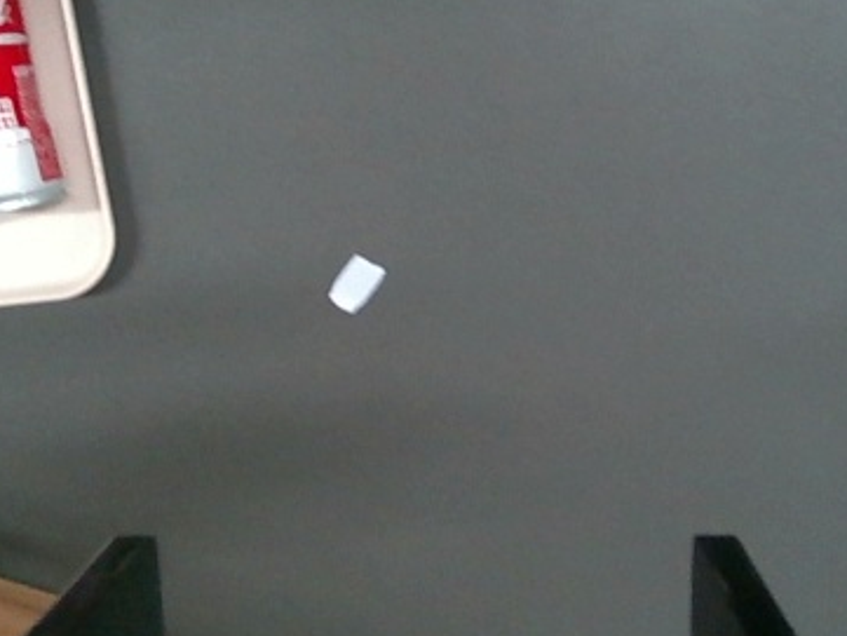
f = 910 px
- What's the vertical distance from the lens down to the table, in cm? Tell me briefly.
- The camera is at 46.6 cm.
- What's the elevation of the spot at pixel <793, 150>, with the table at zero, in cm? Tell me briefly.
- Its height is 0.0 cm.
